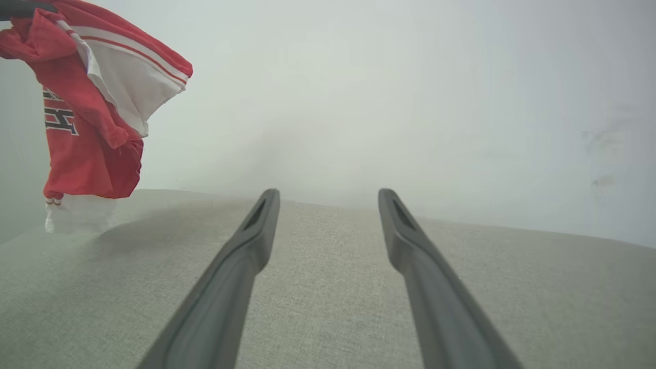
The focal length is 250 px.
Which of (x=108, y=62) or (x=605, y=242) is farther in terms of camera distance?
(x=605, y=242)

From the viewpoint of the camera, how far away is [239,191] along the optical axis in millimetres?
762

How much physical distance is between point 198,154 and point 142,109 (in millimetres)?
471

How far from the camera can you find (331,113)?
58.7 cm

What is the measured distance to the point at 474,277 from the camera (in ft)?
0.92

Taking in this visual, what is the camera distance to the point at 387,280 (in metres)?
0.28

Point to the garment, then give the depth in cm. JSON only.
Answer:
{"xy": [87, 128], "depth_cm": 26.3}

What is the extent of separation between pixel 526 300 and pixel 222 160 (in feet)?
2.44

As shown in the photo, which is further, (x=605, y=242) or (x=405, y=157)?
(x=405, y=157)

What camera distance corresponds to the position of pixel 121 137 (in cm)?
26.2

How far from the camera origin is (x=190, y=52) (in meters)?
0.64

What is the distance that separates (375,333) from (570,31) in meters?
0.57

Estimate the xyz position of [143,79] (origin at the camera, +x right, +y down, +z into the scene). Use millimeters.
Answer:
(-232, -130, 308)

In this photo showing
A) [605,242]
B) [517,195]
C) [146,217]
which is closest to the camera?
[605,242]

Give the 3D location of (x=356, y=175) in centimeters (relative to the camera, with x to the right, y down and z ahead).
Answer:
(7.5, -1.8, 62.6)

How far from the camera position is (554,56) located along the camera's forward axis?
421 millimetres

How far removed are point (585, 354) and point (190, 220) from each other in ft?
1.73

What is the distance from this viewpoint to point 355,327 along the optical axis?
23.2cm
